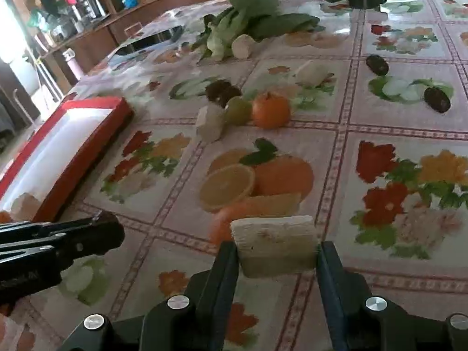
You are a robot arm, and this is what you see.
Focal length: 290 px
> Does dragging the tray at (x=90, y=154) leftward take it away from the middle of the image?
yes
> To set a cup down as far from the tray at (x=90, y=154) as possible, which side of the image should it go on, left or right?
right
